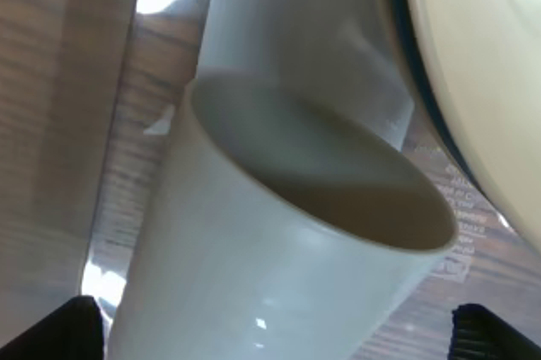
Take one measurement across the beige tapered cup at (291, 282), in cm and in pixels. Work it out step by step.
True size ≈ 6.2 cm
Edges: (143, 233), (387, 315)
Size in pixels = √((387 − 143)² + (315 − 233)²) = 257 px
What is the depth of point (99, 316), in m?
0.095
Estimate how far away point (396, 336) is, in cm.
21.0
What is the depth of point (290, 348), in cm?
12.6
